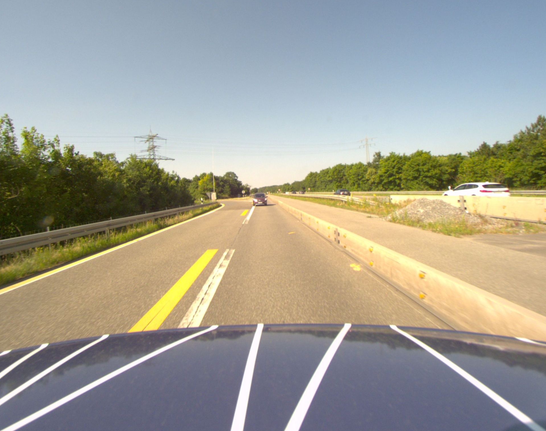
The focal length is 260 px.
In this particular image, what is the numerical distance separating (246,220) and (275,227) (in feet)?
12.6

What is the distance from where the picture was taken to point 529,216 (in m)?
9.44

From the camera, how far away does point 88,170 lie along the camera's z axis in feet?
48.4

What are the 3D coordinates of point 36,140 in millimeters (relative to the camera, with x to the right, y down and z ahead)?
(-11164, -3505, 11416)

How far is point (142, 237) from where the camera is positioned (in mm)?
10552

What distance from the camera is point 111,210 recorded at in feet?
51.1

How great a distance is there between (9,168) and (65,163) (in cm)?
369

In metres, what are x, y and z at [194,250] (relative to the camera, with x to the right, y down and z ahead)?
(-2.39, 1.05, 7.82)

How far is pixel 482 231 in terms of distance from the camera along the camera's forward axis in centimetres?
883

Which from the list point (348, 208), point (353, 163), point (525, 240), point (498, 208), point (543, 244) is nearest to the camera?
point (543, 244)

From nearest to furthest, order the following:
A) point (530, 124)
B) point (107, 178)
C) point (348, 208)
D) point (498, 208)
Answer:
1. point (498, 208)
2. point (107, 178)
3. point (348, 208)
4. point (530, 124)

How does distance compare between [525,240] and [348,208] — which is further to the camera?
[348,208]

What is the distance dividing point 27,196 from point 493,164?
43.1 meters

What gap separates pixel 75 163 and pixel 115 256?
370 inches

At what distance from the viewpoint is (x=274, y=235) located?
32.4ft

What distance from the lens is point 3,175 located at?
9.78 meters

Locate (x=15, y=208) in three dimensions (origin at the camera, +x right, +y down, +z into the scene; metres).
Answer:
(-11.38, -0.31, 10.89)

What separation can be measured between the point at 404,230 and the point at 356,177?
61.3 m

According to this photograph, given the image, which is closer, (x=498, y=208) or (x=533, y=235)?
(x=533, y=235)

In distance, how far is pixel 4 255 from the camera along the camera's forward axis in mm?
5261

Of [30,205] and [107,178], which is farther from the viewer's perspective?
[107,178]

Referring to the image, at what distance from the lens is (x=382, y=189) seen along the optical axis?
57957mm

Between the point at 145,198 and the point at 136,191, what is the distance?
140 cm
